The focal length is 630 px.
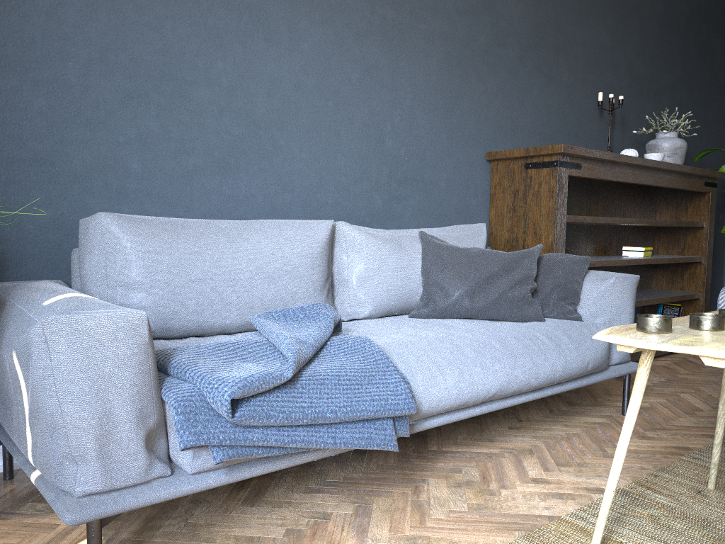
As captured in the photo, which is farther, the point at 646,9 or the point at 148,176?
the point at 646,9

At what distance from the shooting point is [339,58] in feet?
8.68

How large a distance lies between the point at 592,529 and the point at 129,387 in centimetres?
119

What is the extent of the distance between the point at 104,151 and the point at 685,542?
6.66 feet

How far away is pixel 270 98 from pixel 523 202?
1.40 meters

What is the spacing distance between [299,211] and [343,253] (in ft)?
1.07

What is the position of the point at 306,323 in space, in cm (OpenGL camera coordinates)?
(-16, -12, -179)

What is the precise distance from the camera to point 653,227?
4431mm

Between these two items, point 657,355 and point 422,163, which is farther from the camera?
point 657,355

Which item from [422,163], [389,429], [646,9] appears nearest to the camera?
[389,429]

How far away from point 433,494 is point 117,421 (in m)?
0.95

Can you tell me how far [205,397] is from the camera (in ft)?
4.41

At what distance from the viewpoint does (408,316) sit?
242cm

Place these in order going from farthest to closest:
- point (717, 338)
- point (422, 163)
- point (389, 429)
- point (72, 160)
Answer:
point (422, 163), point (72, 160), point (389, 429), point (717, 338)

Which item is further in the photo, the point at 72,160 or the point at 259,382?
the point at 72,160

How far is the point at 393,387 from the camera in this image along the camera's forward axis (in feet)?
5.31

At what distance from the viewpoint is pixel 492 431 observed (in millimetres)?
2388

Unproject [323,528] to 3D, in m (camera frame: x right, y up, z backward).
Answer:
(-0.10, -0.63, -1.60)

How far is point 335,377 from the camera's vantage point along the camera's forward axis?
156 centimetres

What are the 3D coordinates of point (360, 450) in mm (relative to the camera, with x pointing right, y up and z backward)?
(-9, -580, -2159)

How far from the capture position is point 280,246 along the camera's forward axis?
2102mm

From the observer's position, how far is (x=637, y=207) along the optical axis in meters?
4.27

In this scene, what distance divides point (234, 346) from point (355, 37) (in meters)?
1.65
